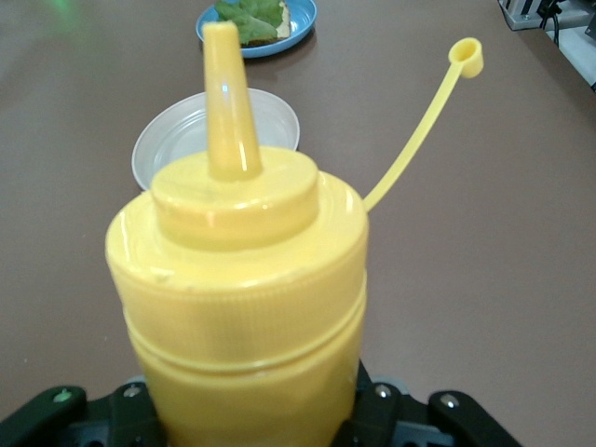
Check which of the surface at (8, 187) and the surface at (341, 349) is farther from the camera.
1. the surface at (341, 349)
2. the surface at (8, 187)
2. the surface at (8, 187)
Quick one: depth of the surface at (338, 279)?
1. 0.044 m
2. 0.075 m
2. 0.075 m
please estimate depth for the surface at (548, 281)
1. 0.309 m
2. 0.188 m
1. 0.309 m
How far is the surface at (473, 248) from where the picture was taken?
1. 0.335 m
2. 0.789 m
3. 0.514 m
1. 0.335 m
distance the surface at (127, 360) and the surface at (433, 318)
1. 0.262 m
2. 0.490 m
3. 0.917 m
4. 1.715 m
1. 0.262 m
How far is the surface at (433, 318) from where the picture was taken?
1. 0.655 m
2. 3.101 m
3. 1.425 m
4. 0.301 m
4. 0.301 m
